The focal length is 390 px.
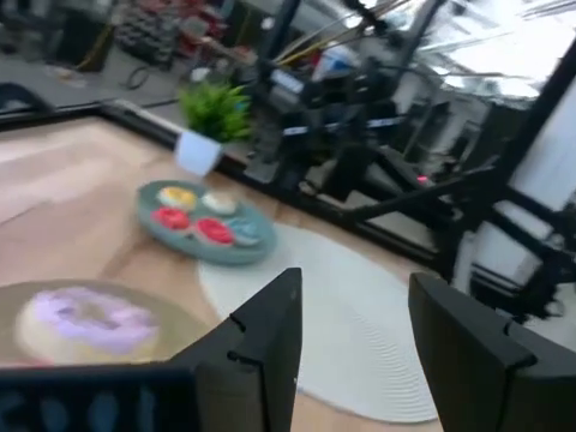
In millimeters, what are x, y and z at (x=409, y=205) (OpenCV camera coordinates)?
(248, -21, 768)

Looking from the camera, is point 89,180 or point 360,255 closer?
point 89,180

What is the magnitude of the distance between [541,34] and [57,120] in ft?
11.524

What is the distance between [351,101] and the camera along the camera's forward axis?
22.61 inches

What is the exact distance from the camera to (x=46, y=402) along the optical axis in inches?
1.47

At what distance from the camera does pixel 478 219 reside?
75.0 cm

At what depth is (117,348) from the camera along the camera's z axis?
0.226 m

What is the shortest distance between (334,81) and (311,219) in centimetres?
20.8

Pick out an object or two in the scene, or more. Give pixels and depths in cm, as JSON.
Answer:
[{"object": "purple-white donut", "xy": [89, 323], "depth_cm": 23.2}]

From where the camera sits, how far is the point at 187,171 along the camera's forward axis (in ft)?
1.850

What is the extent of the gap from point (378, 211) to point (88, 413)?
699 millimetres

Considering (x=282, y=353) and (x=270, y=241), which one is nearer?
(x=282, y=353)

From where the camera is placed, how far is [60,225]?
335 mm

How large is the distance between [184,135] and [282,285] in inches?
20.73

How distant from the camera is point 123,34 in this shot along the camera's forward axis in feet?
11.824

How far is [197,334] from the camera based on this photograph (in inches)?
11.30

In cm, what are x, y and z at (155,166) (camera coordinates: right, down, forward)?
(-16.7, -6.3, 51.4)

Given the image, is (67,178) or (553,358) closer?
(553,358)
